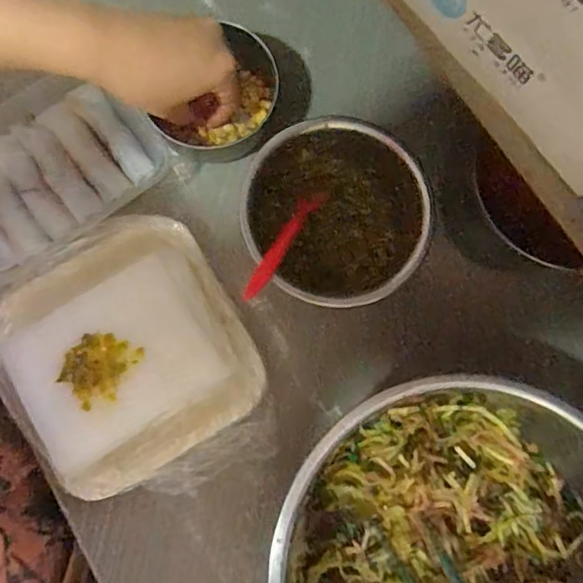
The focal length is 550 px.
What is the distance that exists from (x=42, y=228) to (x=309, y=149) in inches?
7.86

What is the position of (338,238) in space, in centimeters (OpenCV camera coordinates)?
(3.2, -3.9, 38.5)

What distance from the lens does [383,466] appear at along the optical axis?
0.38 m

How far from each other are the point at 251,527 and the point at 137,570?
0.08m

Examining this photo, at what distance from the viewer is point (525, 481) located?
0.39 meters

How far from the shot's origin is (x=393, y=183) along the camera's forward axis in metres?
0.38

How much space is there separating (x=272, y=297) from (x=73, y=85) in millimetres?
220

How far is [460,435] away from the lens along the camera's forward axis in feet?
1.27

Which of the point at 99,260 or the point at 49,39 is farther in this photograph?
the point at 99,260

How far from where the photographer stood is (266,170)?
372 millimetres

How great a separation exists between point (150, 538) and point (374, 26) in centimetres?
41.4

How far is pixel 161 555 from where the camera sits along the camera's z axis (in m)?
0.39

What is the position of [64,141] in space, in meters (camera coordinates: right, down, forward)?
(-0.172, -0.115, 0.393)

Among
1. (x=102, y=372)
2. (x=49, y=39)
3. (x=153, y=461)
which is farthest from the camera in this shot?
(x=153, y=461)

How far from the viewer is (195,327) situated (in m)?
0.35

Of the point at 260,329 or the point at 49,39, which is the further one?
the point at 260,329

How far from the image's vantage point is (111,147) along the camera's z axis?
1.314ft

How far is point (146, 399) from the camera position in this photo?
344 millimetres

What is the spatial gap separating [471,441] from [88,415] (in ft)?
0.81

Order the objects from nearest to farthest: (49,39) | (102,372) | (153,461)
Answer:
(49,39)
(102,372)
(153,461)

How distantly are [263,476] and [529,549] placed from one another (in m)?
0.18

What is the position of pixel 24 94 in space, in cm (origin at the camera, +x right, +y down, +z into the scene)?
(-19.8, -14.7, 37.9)
